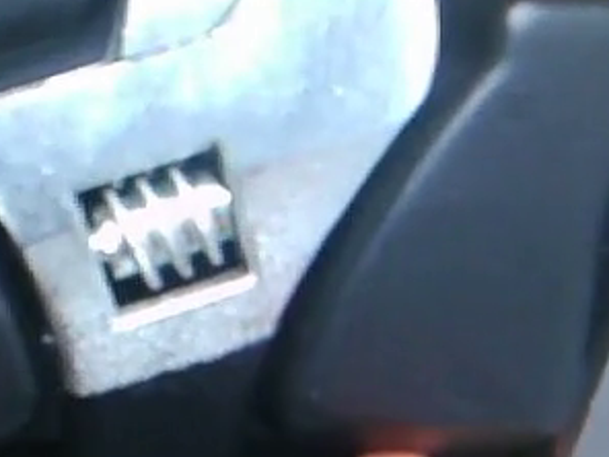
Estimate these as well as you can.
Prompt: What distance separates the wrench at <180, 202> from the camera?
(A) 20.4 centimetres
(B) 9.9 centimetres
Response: B

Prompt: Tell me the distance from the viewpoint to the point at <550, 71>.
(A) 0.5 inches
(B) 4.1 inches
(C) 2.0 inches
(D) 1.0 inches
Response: B

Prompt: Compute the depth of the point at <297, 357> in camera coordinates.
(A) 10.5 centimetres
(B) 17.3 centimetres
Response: A

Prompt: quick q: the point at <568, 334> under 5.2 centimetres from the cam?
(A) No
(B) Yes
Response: A

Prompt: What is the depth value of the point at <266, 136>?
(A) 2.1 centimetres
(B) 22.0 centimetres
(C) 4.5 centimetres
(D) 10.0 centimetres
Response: D

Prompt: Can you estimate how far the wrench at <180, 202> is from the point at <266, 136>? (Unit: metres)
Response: 0.011 metres

